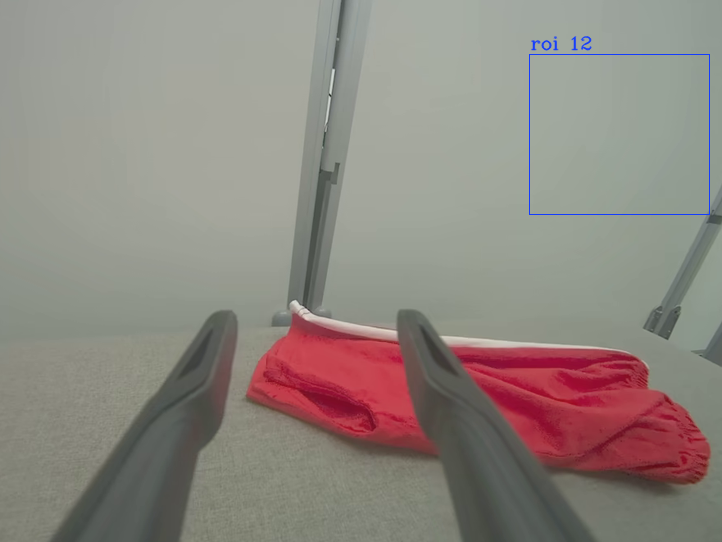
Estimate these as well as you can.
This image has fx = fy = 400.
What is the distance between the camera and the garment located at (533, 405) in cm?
27.8 cm

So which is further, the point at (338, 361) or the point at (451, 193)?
The point at (451, 193)

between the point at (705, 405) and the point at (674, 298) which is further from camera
The point at (674, 298)

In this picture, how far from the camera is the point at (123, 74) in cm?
49.0 cm

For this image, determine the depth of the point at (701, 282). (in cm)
113.0 cm

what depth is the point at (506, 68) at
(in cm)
70.5 cm

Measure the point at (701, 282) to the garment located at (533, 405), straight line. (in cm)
116.4 cm

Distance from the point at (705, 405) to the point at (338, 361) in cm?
36.8 cm

